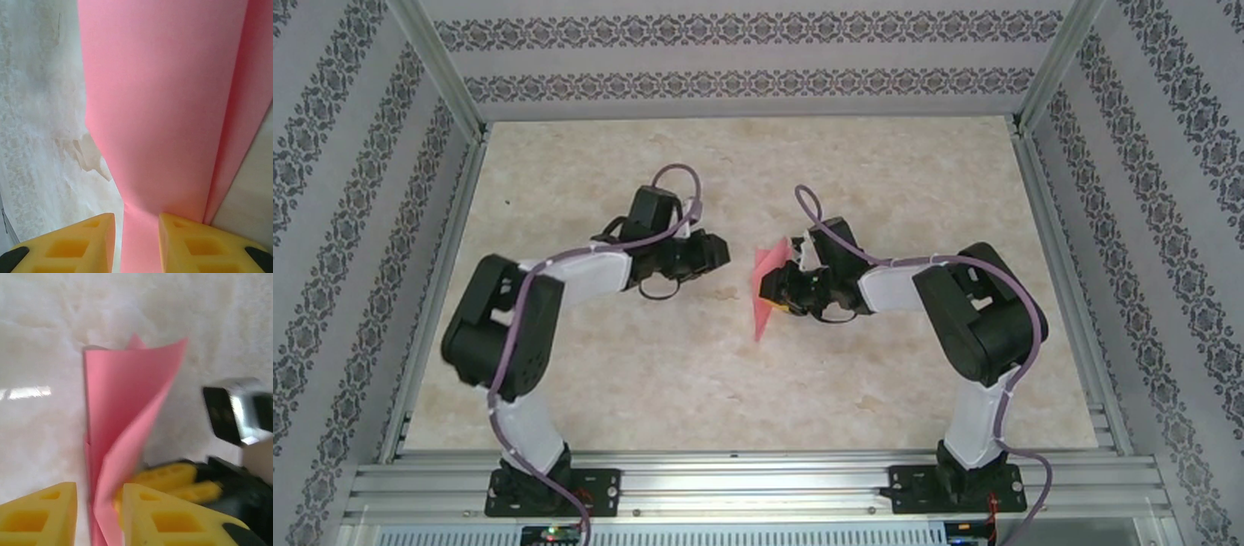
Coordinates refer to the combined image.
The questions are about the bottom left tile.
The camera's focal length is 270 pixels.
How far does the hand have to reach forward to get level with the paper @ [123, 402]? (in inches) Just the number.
4.0
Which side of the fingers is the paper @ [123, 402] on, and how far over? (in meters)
right by 0.016
